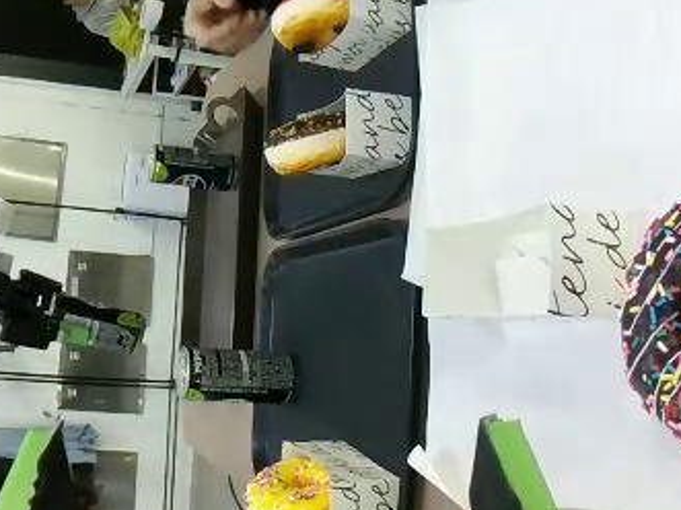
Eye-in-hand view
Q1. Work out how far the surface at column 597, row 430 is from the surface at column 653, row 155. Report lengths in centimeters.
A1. 12.8 cm

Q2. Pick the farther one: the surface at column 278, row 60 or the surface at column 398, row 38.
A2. the surface at column 278, row 60

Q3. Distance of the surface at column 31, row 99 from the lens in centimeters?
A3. 376.8 cm

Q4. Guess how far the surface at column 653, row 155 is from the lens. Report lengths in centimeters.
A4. 31.4 cm

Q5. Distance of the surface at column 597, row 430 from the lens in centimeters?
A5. 33.5 cm

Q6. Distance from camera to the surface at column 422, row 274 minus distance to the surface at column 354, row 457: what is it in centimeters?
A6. -9.3 cm

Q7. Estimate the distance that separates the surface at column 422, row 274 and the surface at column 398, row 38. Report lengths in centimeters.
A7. 20.0 cm

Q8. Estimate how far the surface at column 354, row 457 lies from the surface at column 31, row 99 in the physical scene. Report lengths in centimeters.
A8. 376.8 cm

